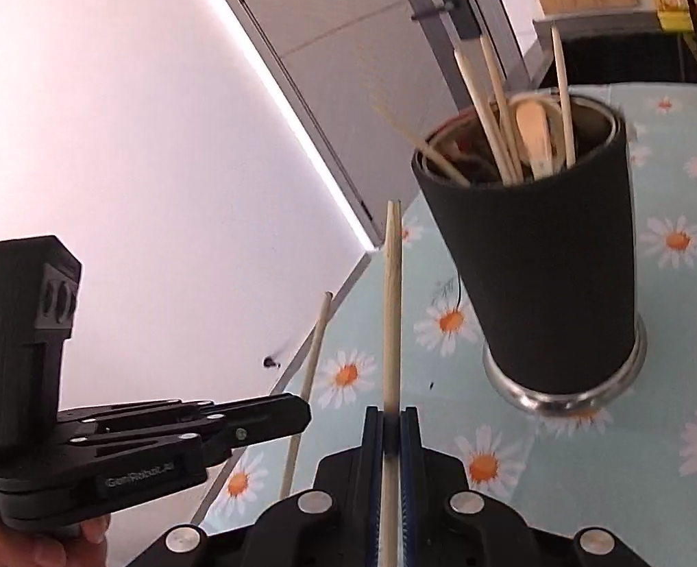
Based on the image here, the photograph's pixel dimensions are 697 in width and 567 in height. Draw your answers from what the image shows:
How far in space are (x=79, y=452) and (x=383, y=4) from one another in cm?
134.3

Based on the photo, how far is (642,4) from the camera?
651 mm

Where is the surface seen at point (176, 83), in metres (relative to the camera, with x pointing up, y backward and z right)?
(0.708, -1.276, -0.613)

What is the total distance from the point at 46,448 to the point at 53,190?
4.116ft

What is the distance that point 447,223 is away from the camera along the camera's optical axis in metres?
0.188

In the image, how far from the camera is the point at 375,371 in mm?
334

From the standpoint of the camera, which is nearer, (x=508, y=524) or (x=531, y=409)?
(x=508, y=524)

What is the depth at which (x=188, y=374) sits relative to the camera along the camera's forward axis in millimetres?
1396

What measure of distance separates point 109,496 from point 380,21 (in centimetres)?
137.3

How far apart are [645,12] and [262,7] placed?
1224 mm

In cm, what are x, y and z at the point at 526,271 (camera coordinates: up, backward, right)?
(0.6, -17.3, 7.8)

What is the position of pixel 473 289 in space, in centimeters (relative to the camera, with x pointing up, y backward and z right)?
(-0.3, -21.5, 6.5)

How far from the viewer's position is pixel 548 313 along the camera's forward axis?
0.611 ft

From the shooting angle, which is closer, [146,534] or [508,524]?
[508,524]

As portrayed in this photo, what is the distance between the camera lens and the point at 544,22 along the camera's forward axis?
2.779 ft

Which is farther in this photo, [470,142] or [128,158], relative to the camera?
[128,158]

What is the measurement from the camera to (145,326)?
4.208 feet

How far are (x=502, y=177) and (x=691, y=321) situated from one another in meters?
0.170

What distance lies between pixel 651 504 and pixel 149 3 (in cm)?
172.5

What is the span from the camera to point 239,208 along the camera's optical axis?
1.518 meters

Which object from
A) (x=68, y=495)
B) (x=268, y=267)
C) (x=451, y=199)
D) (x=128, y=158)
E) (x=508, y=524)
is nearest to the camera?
(x=508, y=524)

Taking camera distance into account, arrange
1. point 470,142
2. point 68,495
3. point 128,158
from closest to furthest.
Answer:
point 68,495 → point 470,142 → point 128,158

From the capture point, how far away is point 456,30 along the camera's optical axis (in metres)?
1.027
